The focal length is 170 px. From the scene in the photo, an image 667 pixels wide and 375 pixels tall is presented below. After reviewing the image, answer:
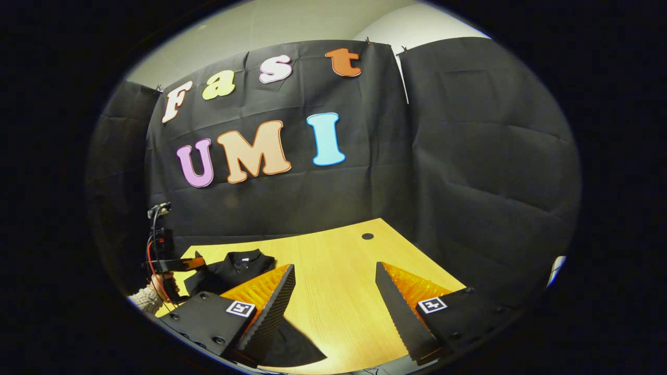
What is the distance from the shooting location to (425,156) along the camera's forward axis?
83.7 centimetres

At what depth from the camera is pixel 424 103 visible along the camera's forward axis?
721 millimetres

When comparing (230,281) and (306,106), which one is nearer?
(230,281)

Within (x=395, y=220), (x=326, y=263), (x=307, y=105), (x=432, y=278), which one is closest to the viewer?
(x=432, y=278)

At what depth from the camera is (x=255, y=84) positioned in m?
0.644

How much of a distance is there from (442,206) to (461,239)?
0.239 metres

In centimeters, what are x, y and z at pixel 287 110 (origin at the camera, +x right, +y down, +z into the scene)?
(-21.1, -51.9, 71.3)

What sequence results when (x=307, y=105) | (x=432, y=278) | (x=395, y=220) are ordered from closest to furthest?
1. (x=432, y=278)
2. (x=307, y=105)
3. (x=395, y=220)

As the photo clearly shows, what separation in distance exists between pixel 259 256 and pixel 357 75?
44.12 inches

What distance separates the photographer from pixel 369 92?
71.7cm

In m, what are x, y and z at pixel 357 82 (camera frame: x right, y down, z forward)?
(0.145, -0.747, 0.703)

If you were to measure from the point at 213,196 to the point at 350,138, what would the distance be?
30.59 inches

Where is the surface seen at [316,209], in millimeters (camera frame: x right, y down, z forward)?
(-68, 31, 845)

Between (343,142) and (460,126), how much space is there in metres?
0.617

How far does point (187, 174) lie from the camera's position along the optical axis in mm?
685

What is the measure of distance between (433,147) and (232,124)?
1074mm

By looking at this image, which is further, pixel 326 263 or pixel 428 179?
pixel 428 179

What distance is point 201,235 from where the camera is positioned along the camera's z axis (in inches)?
30.32

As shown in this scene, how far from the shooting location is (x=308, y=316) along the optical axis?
350 mm

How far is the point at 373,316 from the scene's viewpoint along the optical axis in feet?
1.080

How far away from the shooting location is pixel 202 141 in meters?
0.664

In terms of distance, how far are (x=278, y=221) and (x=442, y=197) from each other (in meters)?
0.884

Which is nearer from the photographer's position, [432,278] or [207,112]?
[432,278]
